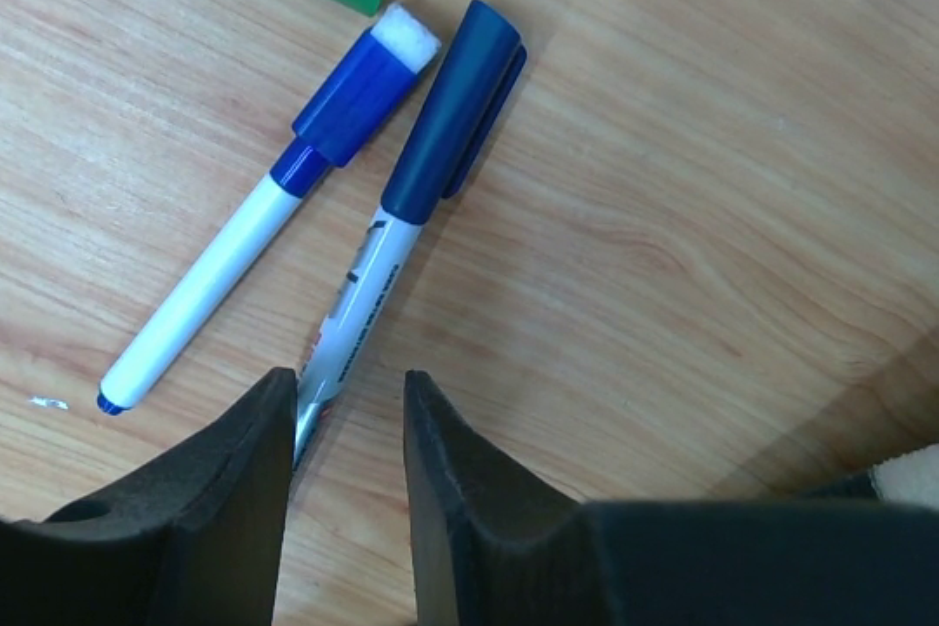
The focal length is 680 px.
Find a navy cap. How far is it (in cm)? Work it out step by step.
Pixel: (480, 68)
Endpoints: (409, 221), (504, 19)
Size in pixels = sqrt((504 - 409)^2 + (221 - 19)^2) = 223 px
Real size: about 4.0 cm
Depth = focal length * real size / size in pixels = 680 * 4.0 / 223 = 12.2 cm
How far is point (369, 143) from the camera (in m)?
0.139
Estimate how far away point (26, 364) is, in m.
0.163
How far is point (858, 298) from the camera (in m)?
0.148
